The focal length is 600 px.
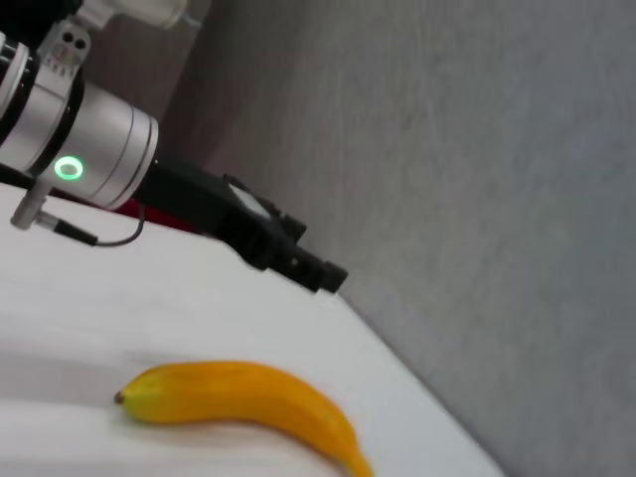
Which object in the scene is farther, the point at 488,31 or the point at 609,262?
the point at 488,31

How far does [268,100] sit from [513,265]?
616mm

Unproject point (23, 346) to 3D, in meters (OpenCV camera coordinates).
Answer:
(-0.199, 0.070, 0.402)

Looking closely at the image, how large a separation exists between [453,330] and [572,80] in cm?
29.4

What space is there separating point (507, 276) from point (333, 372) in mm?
214

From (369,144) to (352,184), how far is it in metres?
0.06

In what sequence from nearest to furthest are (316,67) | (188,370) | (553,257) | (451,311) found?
(188,370) < (553,257) < (451,311) < (316,67)

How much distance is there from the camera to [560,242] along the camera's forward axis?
0.60 metres

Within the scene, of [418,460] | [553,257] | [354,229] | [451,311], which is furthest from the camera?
[354,229]

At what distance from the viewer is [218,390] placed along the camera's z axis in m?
0.41

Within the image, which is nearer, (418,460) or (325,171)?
(418,460)

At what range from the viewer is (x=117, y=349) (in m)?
0.45

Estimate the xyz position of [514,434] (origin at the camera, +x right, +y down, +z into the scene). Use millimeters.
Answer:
(190, 196, 609)

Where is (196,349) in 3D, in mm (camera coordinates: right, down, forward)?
(-107, 92, 505)

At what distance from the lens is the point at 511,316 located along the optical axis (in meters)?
0.64

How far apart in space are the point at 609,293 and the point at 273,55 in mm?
767

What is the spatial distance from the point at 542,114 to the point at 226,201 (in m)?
0.43

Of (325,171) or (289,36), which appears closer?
(325,171)

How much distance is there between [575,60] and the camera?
0.63m

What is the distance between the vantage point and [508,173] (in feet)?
2.19

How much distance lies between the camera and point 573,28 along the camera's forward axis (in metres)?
0.63

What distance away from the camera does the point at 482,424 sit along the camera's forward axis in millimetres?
637

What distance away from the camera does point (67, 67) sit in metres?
0.28
